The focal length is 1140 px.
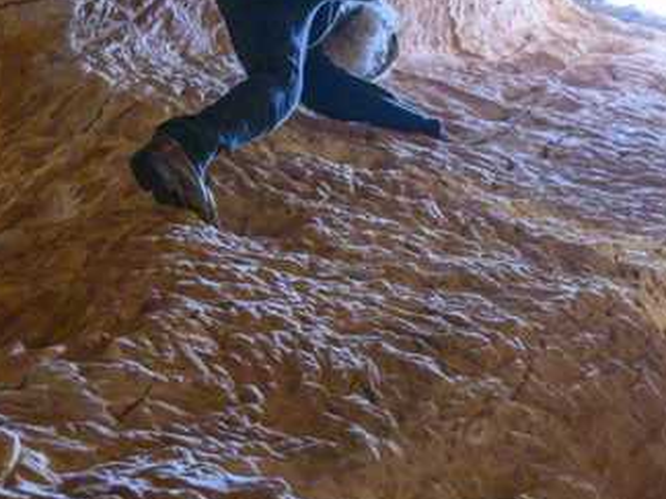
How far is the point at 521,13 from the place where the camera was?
6.12m

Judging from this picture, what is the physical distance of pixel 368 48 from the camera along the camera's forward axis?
3830 mm

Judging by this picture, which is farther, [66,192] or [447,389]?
[66,192]

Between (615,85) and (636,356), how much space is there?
291 centimetres

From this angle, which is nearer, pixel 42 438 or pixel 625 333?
pixel 42 438

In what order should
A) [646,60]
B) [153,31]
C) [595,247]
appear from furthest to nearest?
[646,60] > [153,31] > [595,247]

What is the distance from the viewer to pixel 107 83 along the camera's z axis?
125 inches

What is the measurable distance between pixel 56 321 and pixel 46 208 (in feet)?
1.63

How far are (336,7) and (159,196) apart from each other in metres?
1.14

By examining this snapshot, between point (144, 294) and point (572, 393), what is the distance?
2.87ft

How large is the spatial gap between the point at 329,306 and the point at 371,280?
0.21 m

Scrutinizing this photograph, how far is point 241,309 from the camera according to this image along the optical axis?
226cm

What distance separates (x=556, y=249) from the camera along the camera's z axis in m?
2.95

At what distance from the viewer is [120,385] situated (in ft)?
6.38

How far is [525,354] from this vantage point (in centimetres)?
240

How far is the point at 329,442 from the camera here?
6.45ft

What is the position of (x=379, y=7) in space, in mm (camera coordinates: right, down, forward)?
(162, -837, 3959)

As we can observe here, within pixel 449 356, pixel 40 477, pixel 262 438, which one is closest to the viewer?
pixel 40 477

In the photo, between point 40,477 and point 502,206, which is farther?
point 502,206

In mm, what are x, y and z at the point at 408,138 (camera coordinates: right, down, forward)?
(238, -349, 3608)

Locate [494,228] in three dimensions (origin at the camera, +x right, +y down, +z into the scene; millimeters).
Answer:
(430, -54, 3027)

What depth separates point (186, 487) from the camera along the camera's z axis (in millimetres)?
1615

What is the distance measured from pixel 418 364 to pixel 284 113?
0.97 meters
